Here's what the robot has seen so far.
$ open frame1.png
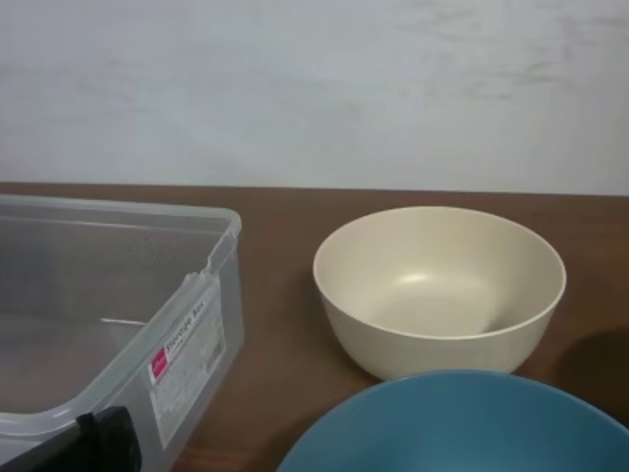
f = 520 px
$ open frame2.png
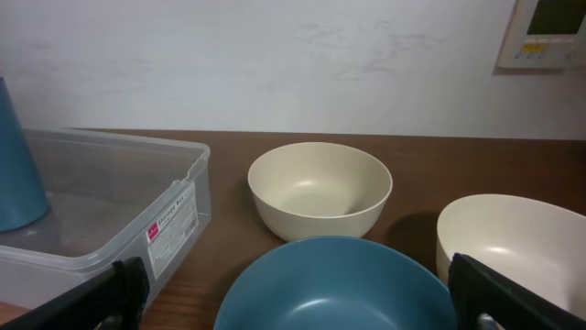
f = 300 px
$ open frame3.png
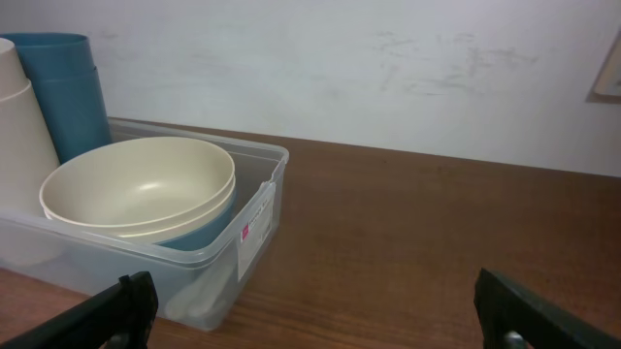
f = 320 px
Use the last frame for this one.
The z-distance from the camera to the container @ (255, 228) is 28.3 cm.
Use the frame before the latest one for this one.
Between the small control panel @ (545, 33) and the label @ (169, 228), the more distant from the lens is the small control panel.
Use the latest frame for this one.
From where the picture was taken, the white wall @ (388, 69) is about 55.7 cm away.
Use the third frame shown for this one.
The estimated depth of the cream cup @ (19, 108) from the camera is 25.8 cm.
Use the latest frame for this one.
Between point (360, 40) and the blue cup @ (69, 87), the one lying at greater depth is point (360, 40).
